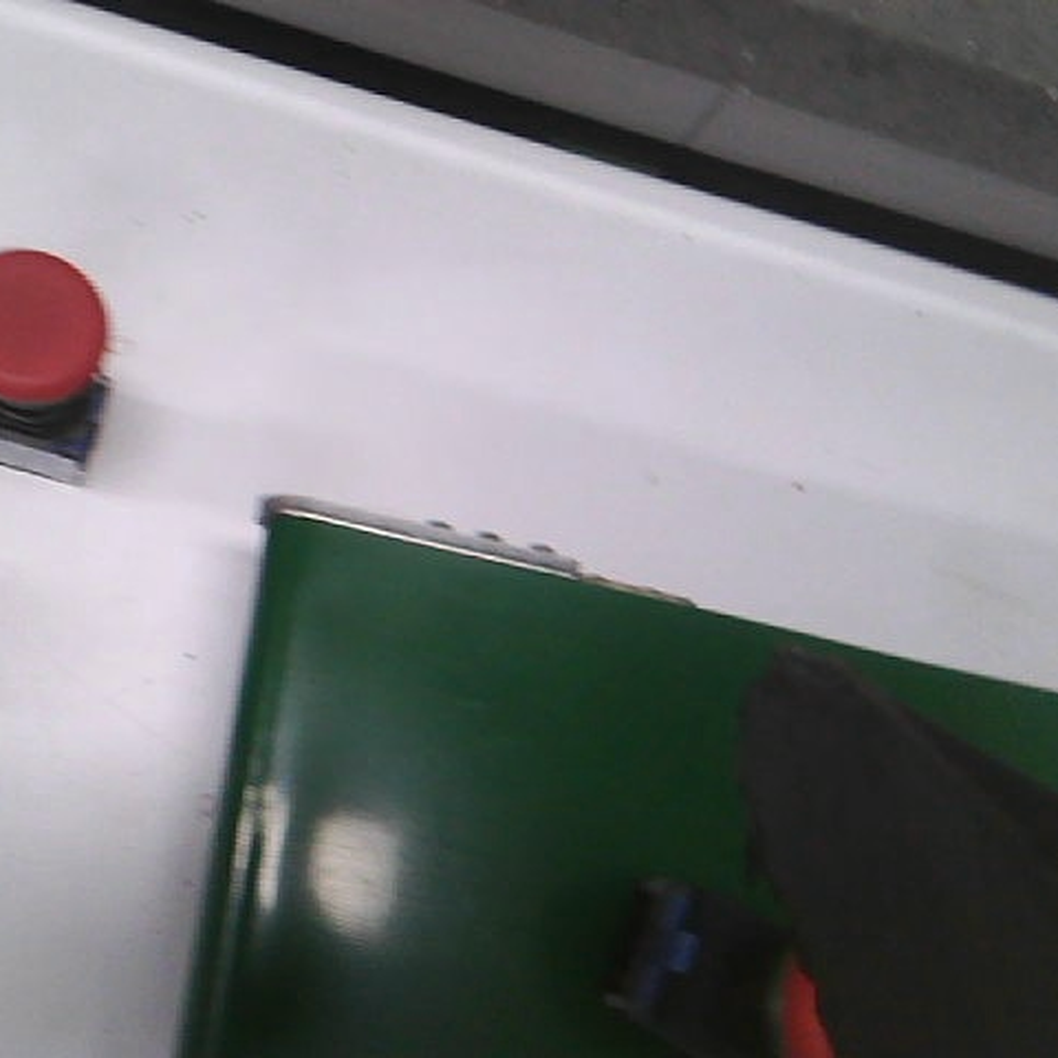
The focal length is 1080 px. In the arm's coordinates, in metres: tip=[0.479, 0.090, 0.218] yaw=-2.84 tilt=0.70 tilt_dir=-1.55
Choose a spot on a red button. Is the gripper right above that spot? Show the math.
Red button: pixel (27, 320)
Spot straight below the gripper: (180, 815)
Offset right in the picture ≈ -0.051 m
Offset up in the picture ≈ 0.109 m
Picture right, in the arm's axes = (cos(yaw), sin(yaw)) = (cos(-2.84), sin(-2.84)) = (-0.955, -0.297)
Picture up, in the arm's axes = (-sin(yaw), cos(yaw)) = (0.297, -0.955)
Move = offset right × picture right + offset up × picture up = -0.051 × (-0.955, -0.297) + 0.109 × (0.297, -0.955) = (0.081, -0.089) m
Goal = tip + move = (0.479, 0.090) + (0.081, -0.089) = (0.560, 0.001) m
Length of the move = √(0.081² + (-0.089)²) = 0.120 m
Lined up (within 0.02 m)? 0.120 ≥ 0.02, so no
